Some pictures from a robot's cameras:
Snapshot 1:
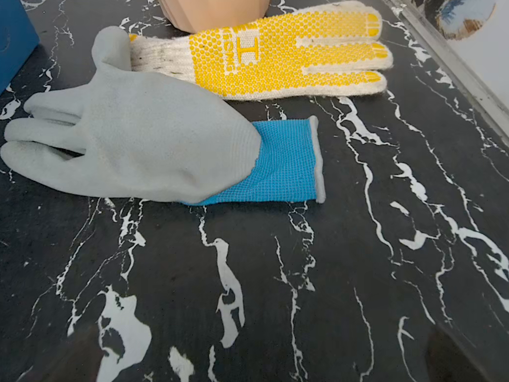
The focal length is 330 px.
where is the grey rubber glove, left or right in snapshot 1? Left
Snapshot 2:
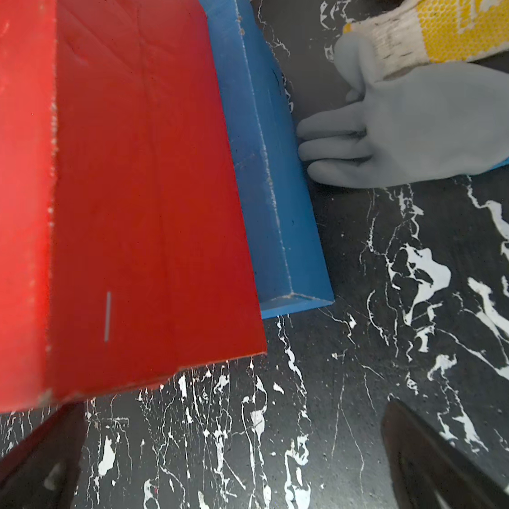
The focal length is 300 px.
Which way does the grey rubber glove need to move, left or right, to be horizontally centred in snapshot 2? Left
